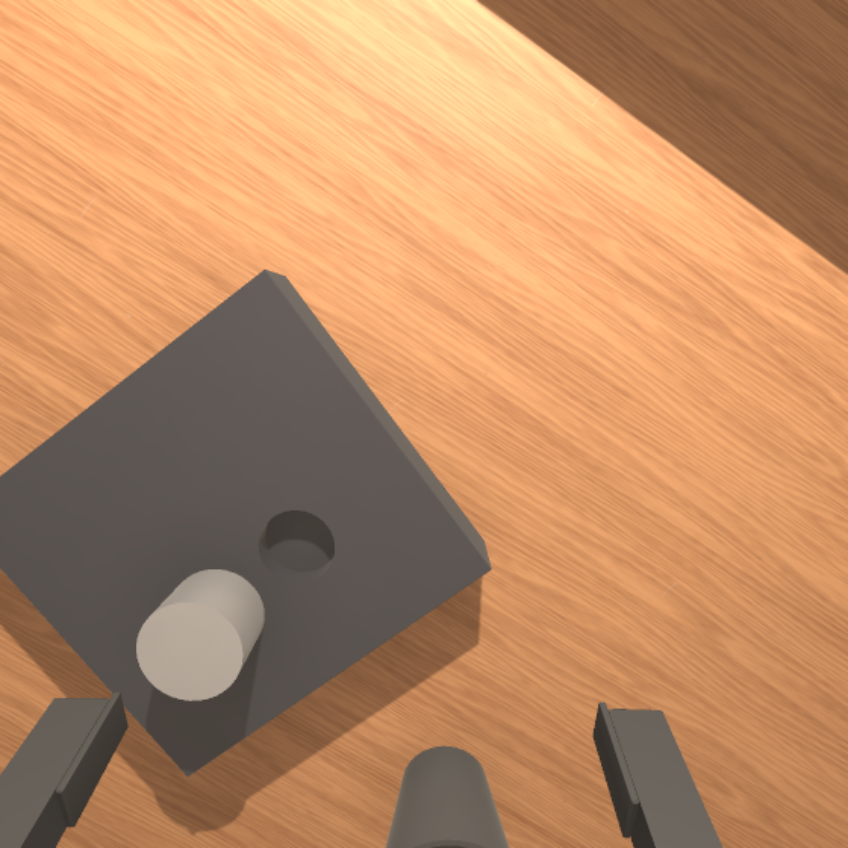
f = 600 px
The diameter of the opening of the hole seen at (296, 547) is 4 cm.
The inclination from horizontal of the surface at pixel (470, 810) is 82°.
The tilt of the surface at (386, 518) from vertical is 90°.
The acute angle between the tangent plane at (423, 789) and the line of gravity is 8°.
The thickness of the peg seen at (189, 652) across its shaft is 5 cm.
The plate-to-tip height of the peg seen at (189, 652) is 4 cm.
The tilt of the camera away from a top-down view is 10°.
